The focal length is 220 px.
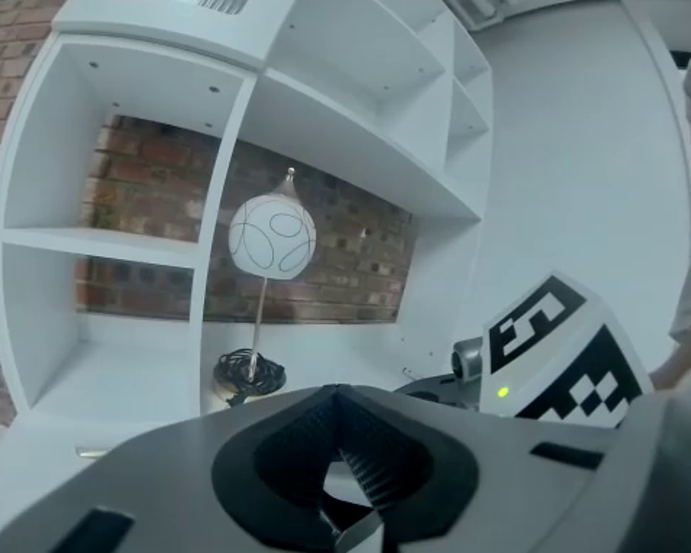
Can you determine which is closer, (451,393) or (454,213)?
(451,393)

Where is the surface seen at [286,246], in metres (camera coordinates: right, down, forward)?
(-0.076, -0.039, 0.273)

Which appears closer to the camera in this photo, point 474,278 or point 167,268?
point 167,268

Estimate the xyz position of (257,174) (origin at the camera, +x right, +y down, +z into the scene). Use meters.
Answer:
(-0.222, -0.262, 0.500)

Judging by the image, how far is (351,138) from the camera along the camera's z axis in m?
0.350

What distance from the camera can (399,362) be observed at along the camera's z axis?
666 millimetres

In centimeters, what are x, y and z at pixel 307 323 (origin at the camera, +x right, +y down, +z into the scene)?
(-11.9, 15.1, 68.1)

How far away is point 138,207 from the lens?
356mm

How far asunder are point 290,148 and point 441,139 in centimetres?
34.6

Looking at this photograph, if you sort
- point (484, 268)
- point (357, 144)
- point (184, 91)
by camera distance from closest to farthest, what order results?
point (184, 91) → point (357, 144) → point (484, 268)

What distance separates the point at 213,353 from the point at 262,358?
0.417ft

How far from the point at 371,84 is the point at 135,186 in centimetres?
68.3

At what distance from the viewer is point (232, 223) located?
275 mm

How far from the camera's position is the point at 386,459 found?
6.5cm

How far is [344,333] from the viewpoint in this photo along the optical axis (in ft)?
2.226

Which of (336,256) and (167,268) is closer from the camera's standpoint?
(167,268)

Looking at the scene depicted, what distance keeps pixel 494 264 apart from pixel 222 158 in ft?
2.331

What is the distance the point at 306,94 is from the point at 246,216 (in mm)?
189

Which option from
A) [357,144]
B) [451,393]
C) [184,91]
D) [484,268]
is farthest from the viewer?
[484,268]

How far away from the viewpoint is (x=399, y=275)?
0.895 meters

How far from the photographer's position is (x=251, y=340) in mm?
500

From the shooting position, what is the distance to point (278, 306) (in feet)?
2.007
